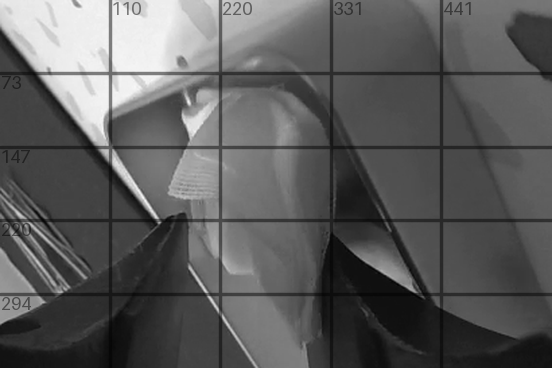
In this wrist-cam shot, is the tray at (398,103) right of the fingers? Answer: yes
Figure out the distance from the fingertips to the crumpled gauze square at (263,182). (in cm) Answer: 4.7
